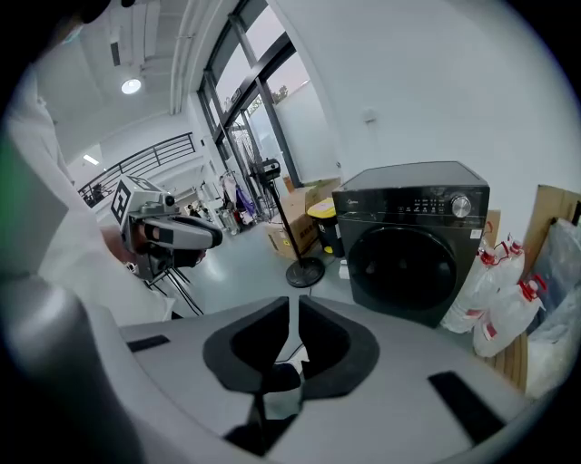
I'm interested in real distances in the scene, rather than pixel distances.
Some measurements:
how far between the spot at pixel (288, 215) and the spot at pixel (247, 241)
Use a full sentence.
The estimated distance from the spot at pixel (247, 241) to the spot at pixel (288, 215) is 1.47 m.
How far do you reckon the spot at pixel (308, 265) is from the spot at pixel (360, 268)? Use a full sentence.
distance from the spot at pixel (308, 265) to the spot at pixel (360, 268) is roughly 0.78 m
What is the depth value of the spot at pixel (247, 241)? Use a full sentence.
The camera is separated from the spot at pixel (247, 241) by 2.73 m.
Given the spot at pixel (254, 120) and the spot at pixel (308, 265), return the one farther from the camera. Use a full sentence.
Ranking the spot at pixel (254, 120) and the spot at pixel (308, 265) by depth, the farther comes out as the spot at pixel (254, 120).
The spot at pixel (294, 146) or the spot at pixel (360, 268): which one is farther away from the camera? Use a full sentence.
As for the spot at pixel (294, 146) and the spot at pixel (360, 268), the farther away is the spot at pixel (294, 146).
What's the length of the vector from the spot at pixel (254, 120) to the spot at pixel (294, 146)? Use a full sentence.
The estimated distance from the spot at pixel (294, 146) to the spot at pixel (254, 120) is 1.08 m.
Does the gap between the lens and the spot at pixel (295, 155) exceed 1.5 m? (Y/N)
Y.
